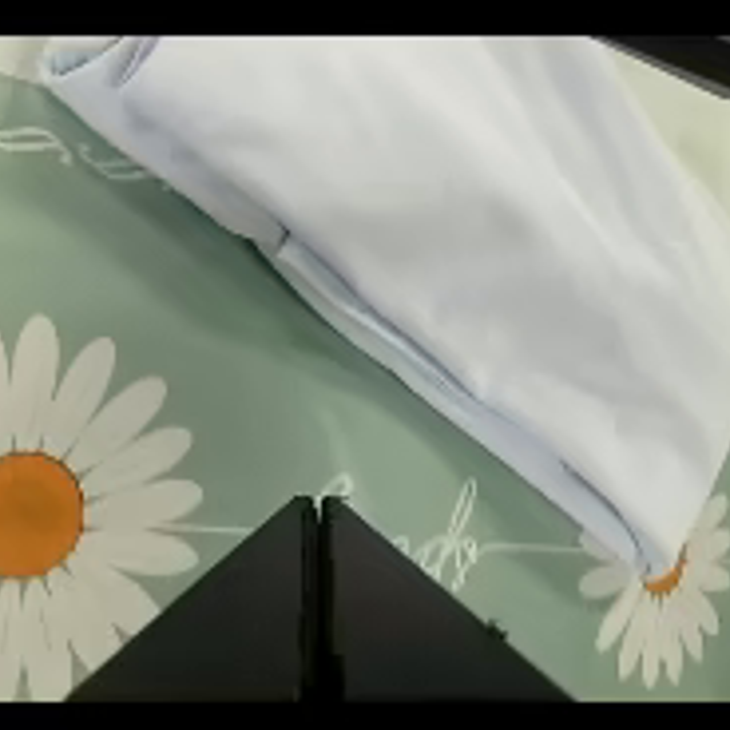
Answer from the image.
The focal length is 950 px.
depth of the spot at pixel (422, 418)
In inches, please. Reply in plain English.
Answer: Seen from the camera, the spot at pixel (422, 418) lies at a depth of 15.0 in.
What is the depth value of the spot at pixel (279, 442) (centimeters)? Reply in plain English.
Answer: The camera sees the spot at pixel (279, 442) at a depth of 33.9 cm.
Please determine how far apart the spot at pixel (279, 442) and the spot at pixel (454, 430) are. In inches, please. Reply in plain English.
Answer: Going straight from the spot at pixel (279, 442) to the spot at pixel (454, 430) covers 3.3 in.
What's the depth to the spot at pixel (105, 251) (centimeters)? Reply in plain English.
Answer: Along the camera's viewing axis, the spot at pixel (105, 251) is 30.4 cm out.
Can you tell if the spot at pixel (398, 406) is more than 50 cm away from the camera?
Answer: nope
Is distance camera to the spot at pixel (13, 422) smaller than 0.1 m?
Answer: nope
